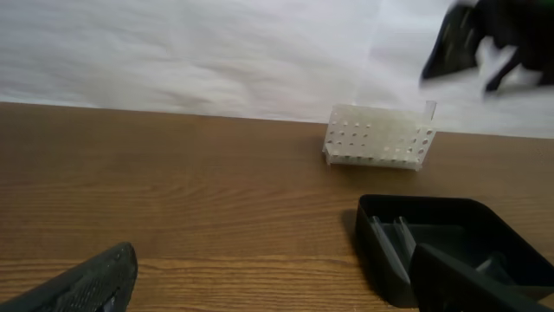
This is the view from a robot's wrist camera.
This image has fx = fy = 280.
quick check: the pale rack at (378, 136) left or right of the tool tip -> right
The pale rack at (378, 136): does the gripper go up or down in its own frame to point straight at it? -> down
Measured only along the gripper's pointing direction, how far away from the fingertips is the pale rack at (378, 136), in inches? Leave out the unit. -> 15.1
